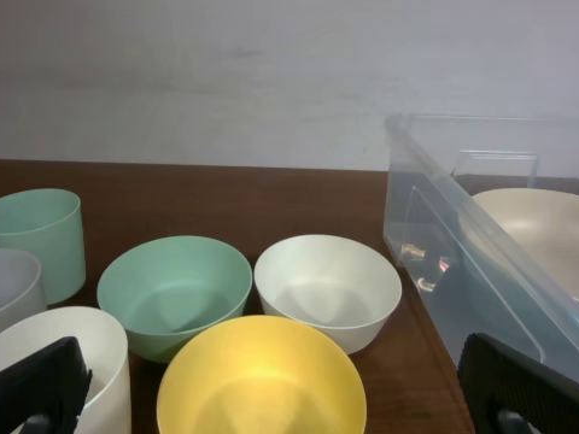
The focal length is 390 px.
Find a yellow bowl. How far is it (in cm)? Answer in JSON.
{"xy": [261, 379], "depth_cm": 28.3}
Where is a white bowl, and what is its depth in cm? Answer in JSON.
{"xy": [328, 283], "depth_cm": 37.8}
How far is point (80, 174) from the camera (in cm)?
58.1
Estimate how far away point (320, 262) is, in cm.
37.8
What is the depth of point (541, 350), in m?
0.190
